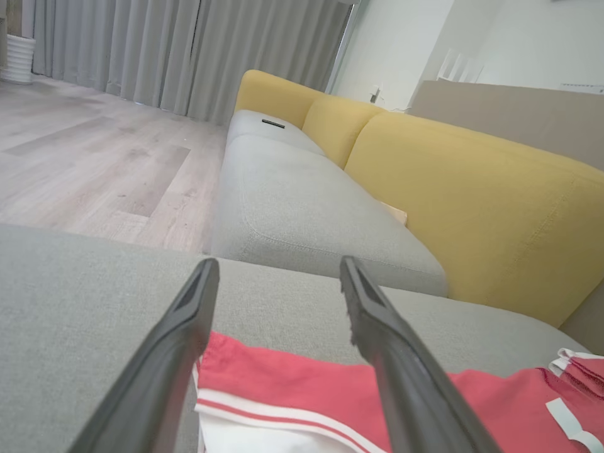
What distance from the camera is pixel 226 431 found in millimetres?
189

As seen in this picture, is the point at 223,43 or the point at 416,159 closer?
the point at 416,159

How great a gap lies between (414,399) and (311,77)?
12.732ft

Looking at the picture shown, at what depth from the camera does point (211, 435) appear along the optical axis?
18.4 cm

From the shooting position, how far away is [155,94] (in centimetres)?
328.0

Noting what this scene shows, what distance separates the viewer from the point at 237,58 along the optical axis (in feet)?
10.85

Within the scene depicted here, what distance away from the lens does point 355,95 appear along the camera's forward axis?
2.73 meters

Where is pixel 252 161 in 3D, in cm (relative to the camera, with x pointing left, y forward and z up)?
(17.2, 106.6, 22.5)

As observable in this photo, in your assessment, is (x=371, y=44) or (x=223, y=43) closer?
(x=371, y=44)

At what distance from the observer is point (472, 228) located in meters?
0.83

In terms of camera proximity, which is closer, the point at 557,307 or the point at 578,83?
the point at 557,307

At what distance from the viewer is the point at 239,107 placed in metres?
2.81

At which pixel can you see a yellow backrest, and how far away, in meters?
[479,207], 0.829 meters

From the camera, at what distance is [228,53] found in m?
3.27

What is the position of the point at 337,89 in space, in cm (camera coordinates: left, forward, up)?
(-35.4, 320.7, 139.4)

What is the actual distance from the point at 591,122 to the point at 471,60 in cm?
104.8

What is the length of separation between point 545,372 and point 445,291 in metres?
0.45

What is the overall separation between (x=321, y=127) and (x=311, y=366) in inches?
85.81
